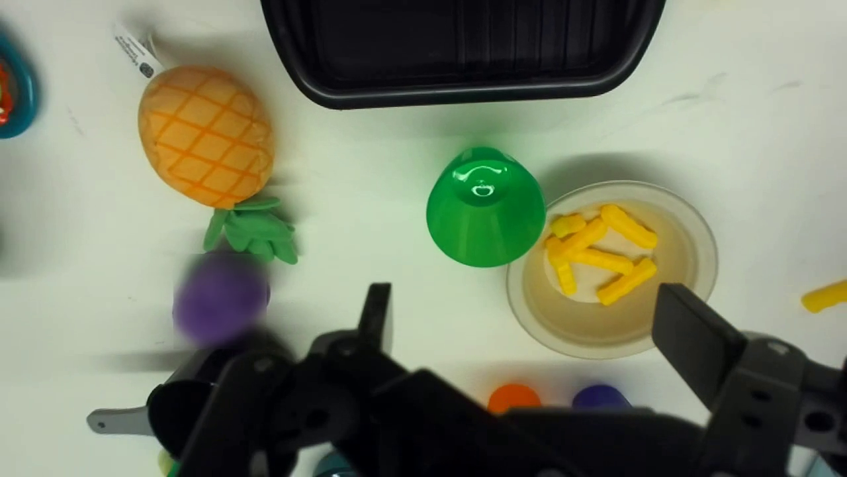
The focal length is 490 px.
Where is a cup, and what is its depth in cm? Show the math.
Location: (486, 216)
Edges: (437, 180), (535, 242)
Apparent span = √((535 − 437)² + (242 − 180)²) = 116 px
Physical span ≈ 7.8 cm
Depth = focal length × physical span / apparent span = 490 × 7.8 / 116 = 32.9 cm
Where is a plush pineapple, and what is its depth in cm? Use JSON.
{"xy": [207, 136], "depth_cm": 31.7}
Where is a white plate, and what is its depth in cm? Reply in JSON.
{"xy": [608, 345], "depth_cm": 41.8}
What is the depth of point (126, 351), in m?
0.49
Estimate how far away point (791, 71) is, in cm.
33.6
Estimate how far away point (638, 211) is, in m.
0.37
